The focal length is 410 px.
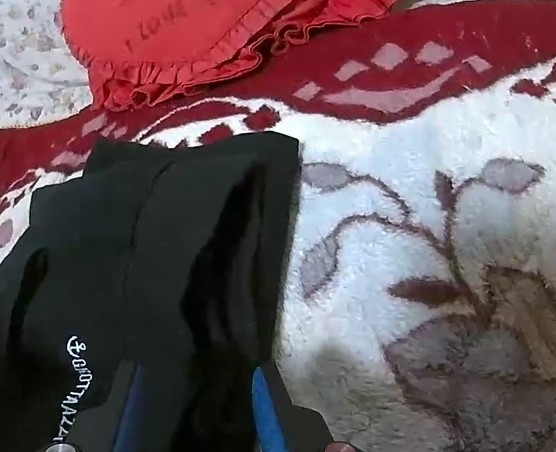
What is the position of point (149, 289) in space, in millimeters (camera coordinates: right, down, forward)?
(-51, 25, 158)

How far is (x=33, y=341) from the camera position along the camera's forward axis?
16.8 cm

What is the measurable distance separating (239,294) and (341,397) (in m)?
0.06

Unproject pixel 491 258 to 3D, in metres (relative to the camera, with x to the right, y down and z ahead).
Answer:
(0.087, 0.010, 0.150)

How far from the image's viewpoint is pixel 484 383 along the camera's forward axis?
0.422 feet

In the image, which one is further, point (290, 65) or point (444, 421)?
point (290, 65)

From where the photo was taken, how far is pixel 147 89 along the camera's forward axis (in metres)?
0.33

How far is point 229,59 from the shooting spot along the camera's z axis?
0.32m

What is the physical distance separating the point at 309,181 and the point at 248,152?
0.04 m

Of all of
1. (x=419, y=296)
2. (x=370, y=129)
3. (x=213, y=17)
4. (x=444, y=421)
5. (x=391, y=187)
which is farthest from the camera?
(x=213, y=17)

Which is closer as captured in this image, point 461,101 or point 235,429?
point 235,429

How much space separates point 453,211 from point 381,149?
5.3cm

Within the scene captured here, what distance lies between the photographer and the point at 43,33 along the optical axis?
522mm

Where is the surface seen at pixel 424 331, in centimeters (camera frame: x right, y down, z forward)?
(5.8, 3.8, 14.8)

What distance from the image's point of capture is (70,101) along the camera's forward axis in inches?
19.93

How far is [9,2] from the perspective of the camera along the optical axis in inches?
20.69

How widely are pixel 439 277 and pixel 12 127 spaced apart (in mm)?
602

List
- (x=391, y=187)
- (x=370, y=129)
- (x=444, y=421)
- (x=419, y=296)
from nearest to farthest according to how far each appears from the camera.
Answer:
1. (x=444, y=421)
2. (x=419, y=296)
3. (x=391, y=187)
4. (x=370, y=129)

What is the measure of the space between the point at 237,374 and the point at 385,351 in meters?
0.06

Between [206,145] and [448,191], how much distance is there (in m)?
0.14

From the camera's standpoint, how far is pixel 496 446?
0.12 meters

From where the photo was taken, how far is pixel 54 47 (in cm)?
52.3
